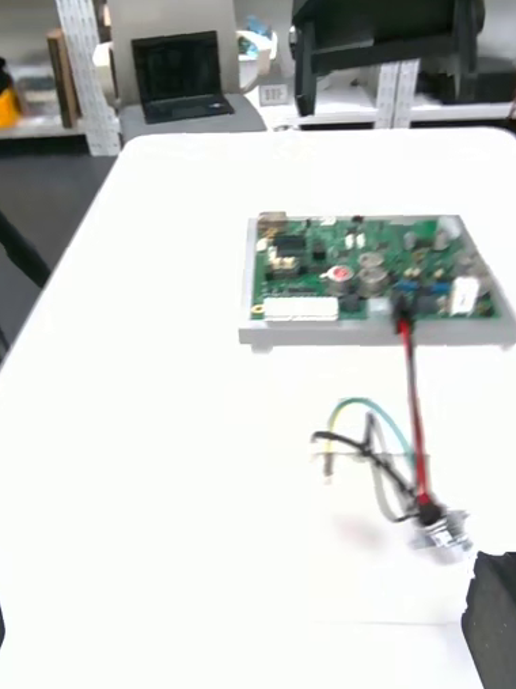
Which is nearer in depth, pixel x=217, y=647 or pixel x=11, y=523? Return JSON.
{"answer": "pixel x=217, y=647"}

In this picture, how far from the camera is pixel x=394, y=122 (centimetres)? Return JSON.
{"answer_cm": 256.9}

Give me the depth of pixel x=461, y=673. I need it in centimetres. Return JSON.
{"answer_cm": 35.0}

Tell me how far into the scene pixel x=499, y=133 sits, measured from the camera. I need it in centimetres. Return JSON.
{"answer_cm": 103.1}

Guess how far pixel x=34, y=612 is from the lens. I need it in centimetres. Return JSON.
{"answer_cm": 38.5}

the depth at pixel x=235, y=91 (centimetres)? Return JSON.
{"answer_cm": 192.4}

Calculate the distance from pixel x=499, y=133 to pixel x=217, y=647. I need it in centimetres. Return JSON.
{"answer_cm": 103.5}

